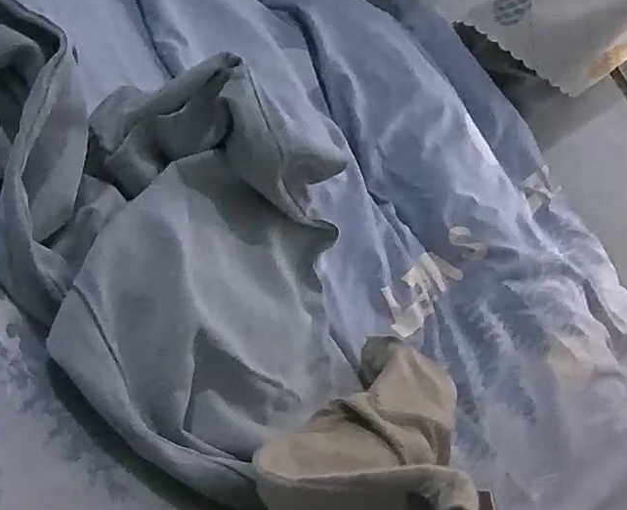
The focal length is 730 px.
### Between the crumpled grey-blue garment located at 178,251 and the rumpled blue duvet located at 412,114, which is further from where the shot was taken?
That's the rumpled blue duvet.

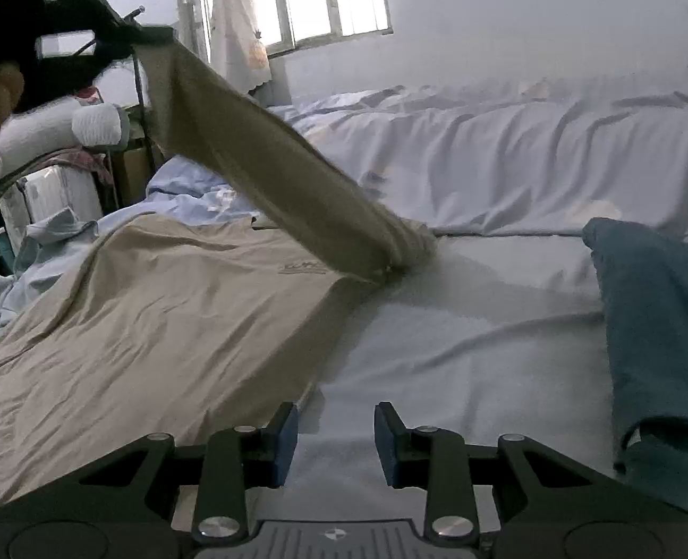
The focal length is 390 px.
### Between the rumpled quilt located at 519,153 and the tan shirt located at 132,323, which is further from where the shot was taken?
That's the rumpled quilt.

